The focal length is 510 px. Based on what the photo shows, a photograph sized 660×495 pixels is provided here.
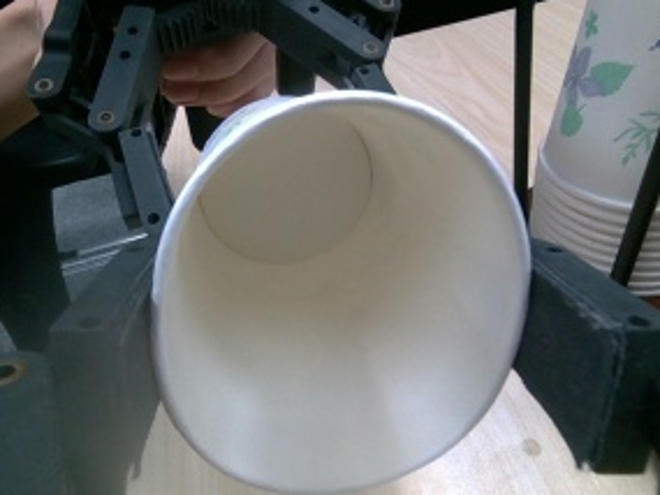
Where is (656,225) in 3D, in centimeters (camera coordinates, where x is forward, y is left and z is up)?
(18.9, -11.7, 0.8)

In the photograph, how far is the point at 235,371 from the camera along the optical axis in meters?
0.098

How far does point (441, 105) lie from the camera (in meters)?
0.379

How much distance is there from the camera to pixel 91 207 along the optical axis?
1508 millimetres

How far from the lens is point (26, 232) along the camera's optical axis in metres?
0.391

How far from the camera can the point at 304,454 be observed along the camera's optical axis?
3.56 inches

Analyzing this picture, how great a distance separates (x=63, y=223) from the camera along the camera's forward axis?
1458mm

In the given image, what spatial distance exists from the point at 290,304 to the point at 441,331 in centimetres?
4.8

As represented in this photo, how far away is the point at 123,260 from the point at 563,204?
17.8 cm

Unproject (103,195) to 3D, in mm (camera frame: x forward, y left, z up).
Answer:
(1542, 719, 165)

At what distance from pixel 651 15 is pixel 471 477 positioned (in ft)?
0.518

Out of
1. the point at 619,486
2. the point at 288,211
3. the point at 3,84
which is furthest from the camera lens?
the point at 3,84

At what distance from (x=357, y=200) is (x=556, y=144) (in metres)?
0.098

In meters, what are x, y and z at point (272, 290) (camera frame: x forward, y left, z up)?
(0.143, 0.017, -0.012)

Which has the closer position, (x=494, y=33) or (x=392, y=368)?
(x=392, y=368)

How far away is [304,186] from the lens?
0.147 metres

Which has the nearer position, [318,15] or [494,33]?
[318,15]

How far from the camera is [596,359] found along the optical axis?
7.2 cm

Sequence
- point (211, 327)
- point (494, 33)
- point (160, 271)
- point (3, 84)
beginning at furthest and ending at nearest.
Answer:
point (494, 33) → point (3, 84) → point (211, 327) → point (160, 271)

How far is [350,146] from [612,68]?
94mm

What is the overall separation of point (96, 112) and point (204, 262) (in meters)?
0.055

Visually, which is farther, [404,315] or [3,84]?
[3,84]

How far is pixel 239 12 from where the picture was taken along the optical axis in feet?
0.553
